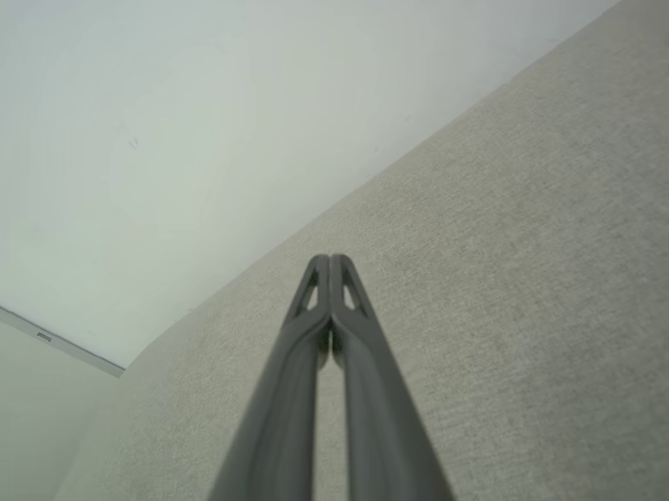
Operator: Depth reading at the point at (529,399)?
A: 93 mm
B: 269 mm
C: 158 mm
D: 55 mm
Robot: C
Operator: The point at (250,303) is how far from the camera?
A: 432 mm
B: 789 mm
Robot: A
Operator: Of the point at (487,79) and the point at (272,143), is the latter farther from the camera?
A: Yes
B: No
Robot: A
